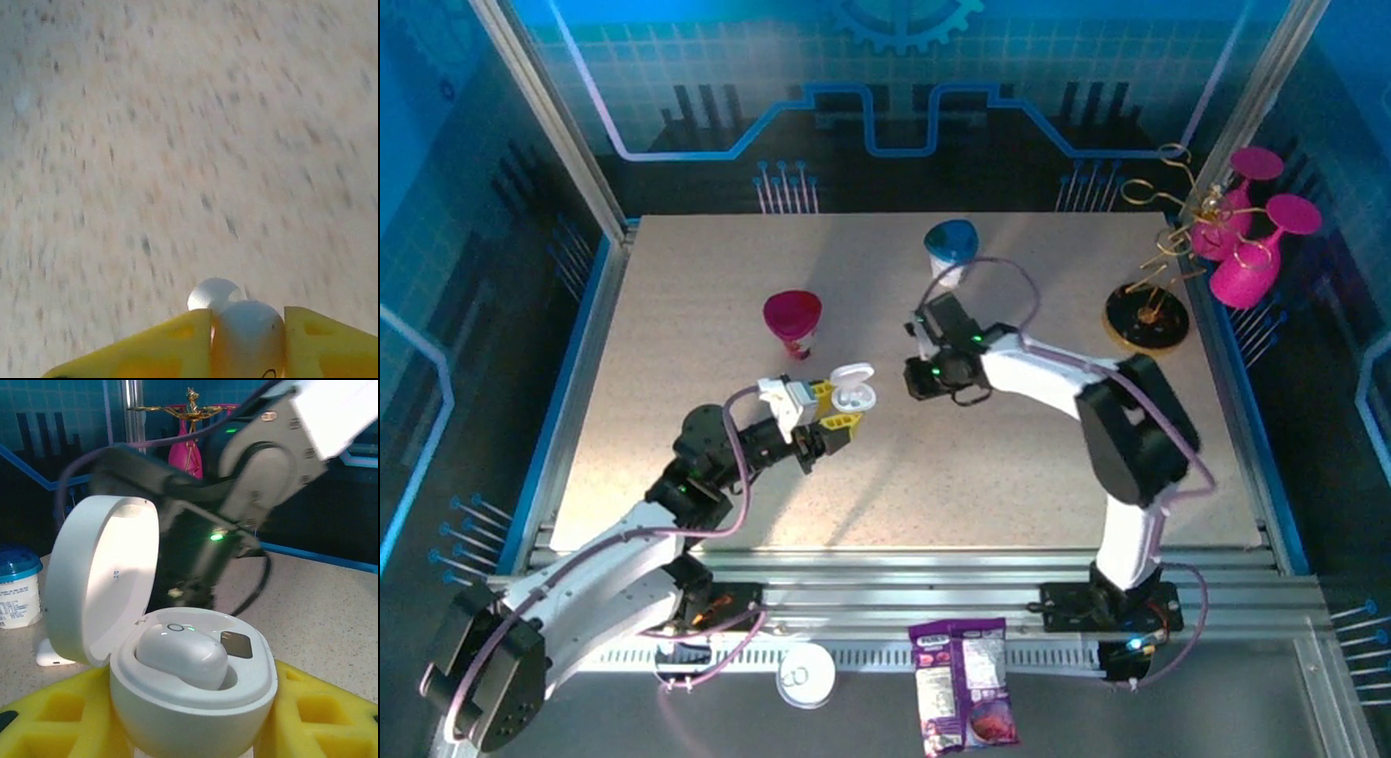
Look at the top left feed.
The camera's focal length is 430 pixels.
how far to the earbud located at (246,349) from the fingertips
0.4 in
